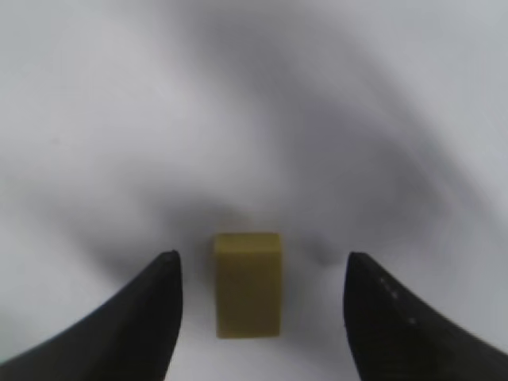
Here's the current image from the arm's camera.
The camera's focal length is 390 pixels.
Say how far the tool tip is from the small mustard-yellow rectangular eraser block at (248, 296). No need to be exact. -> about 1 cm
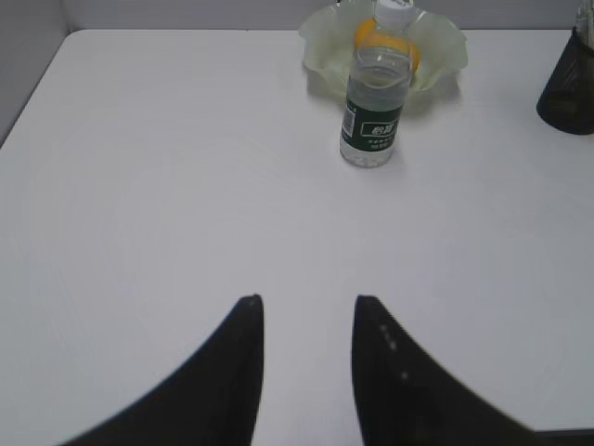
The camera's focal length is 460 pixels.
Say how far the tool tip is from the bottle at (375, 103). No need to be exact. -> about 35 cm
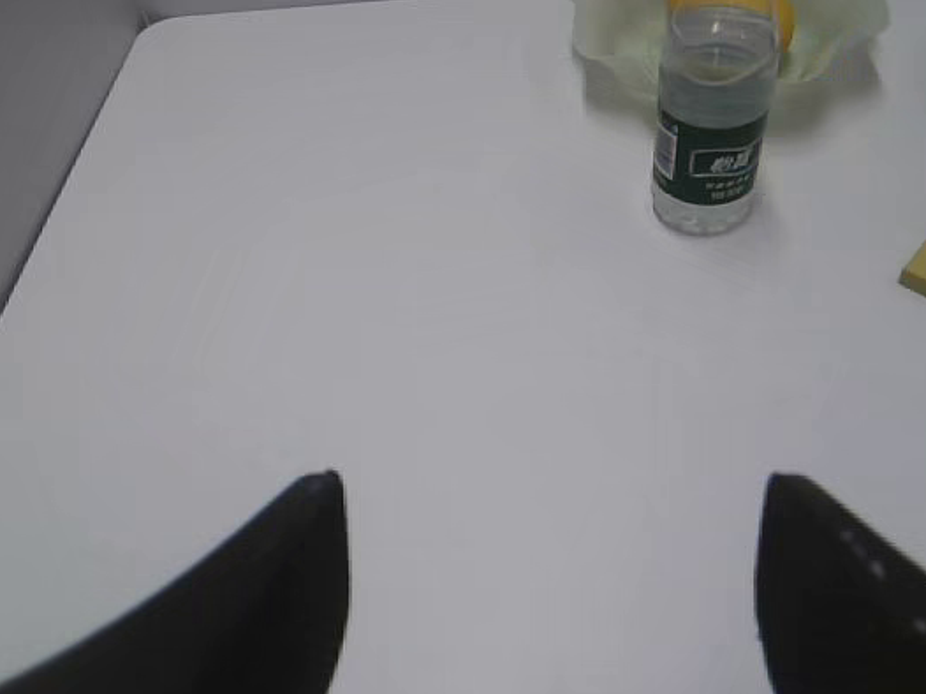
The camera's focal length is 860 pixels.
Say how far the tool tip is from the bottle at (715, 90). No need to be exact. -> about 35 cm
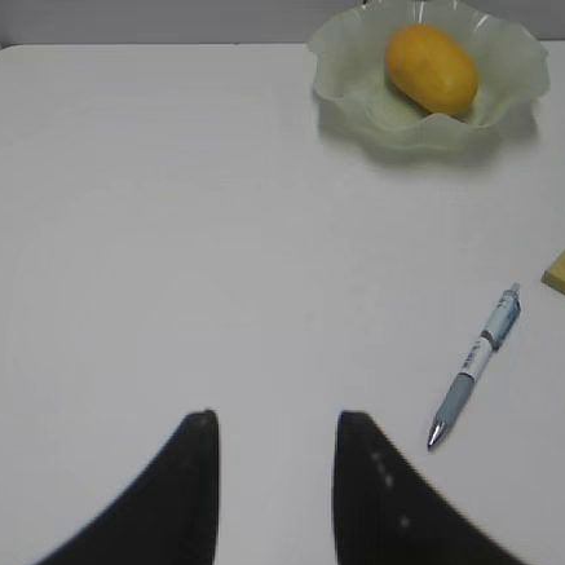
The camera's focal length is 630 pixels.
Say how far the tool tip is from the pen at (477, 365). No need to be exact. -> about 32 cm
